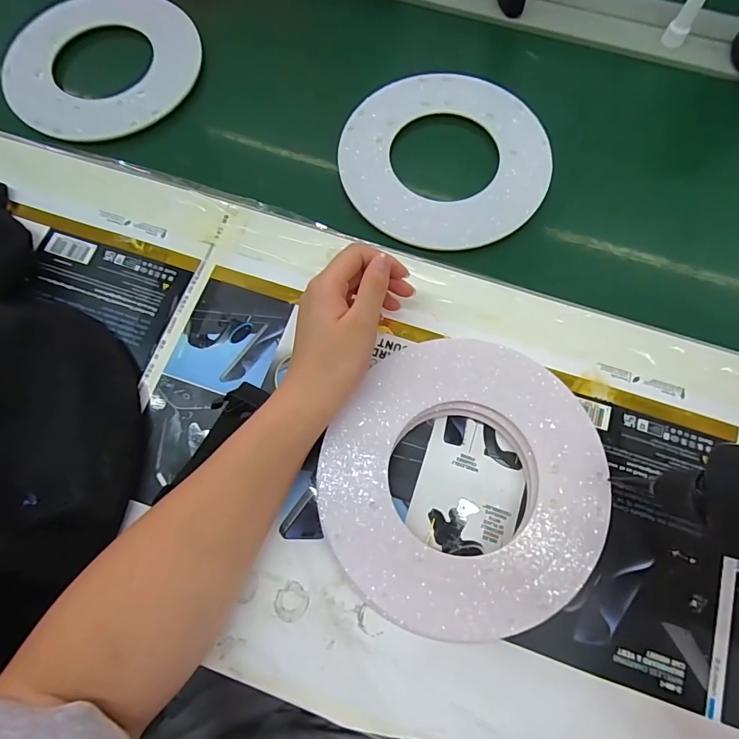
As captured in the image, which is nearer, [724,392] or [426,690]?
[426,690]

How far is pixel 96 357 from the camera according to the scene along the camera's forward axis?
0.352 m

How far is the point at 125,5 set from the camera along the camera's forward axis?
46.2cm

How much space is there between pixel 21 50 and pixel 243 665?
57.6cm

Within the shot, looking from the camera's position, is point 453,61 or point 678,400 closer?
point 678,400

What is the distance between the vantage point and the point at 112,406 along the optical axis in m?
0.349

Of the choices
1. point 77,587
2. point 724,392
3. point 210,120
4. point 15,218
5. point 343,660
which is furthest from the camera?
point 210,120

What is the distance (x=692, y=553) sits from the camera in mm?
308

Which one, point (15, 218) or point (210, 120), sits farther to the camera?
point (210, 120)

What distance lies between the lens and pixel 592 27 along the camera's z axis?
453 mm

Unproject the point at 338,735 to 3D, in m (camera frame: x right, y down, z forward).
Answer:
(-0.024, 0.291, 0.361)

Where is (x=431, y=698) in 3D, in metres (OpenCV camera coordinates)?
(0.042, 0.220, 0.300)

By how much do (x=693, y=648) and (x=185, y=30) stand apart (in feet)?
2.256

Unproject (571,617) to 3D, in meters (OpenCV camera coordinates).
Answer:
(0.137, 0.168, 0.302)

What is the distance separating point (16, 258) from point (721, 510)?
58.0 cm

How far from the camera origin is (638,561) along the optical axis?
30.9 centimetres

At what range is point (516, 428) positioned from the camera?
316mm

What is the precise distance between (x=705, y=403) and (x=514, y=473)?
0.160 metres

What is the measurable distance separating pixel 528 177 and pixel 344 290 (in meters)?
0.223

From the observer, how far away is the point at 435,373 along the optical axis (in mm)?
322

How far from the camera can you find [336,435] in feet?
1.031

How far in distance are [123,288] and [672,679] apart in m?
0.494

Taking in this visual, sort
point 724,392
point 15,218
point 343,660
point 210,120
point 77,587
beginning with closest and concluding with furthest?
point 77,587 < point 343,660 < point 724,392 < point 15,218 < point 210,120
